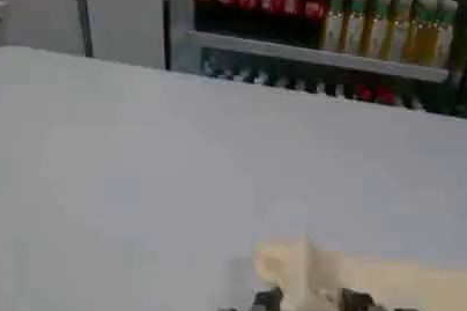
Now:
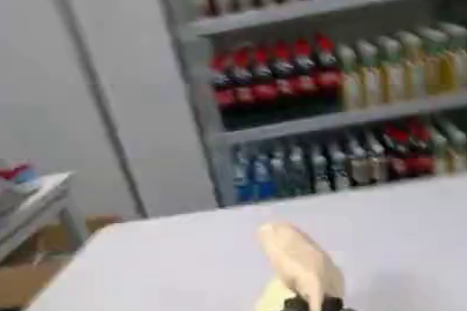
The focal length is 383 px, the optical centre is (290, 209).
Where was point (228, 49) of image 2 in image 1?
out of view
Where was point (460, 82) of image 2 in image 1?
[437, 59]
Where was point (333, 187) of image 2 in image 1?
hidden
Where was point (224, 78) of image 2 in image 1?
out of view
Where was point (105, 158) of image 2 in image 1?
[67, 28]
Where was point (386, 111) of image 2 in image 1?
[360, 63]
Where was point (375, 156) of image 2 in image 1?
hidden
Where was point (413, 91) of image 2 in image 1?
[390, 52]
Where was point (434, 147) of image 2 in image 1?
hidden
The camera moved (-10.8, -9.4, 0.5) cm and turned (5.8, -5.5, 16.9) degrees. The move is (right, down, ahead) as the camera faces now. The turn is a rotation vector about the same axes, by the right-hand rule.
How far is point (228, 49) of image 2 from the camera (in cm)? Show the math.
Same point in image 1: out of view, so can't triangulate
Depth by eye ≈ 151.1 cm
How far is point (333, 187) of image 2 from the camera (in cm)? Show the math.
Same point in image 1: hidden, so can't triangulate
Depth by eye ≈ 143.6 cm
